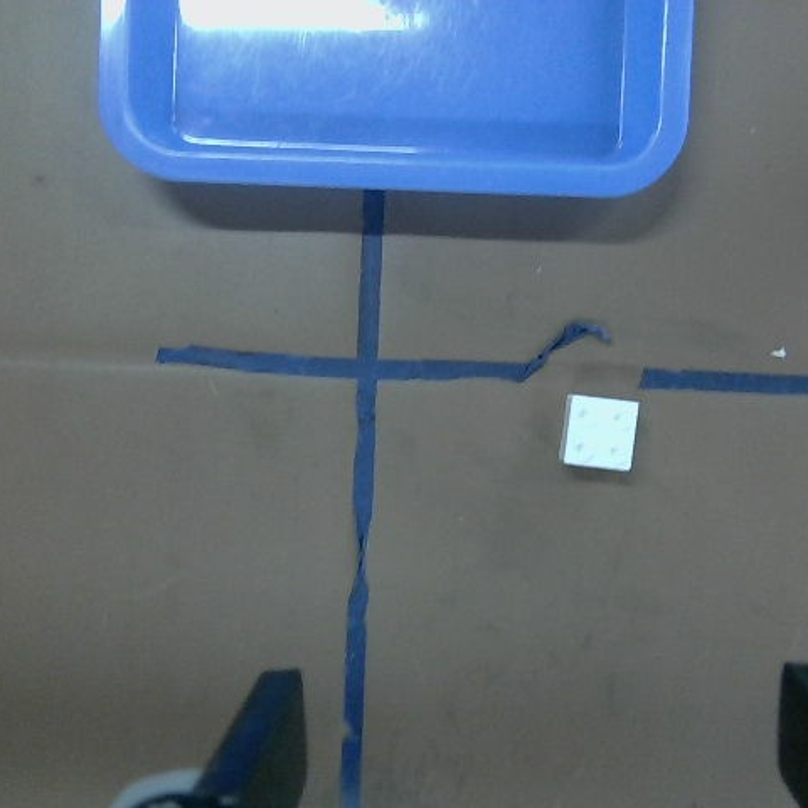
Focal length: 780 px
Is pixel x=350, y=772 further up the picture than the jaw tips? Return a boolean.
false
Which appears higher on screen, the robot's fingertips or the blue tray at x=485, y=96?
the blue tray at x=485, y=96
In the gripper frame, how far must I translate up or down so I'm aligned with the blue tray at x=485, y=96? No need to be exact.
up 19 cm
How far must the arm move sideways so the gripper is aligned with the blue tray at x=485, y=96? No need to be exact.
left 1 cm
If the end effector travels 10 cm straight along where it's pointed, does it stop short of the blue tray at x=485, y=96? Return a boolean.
true
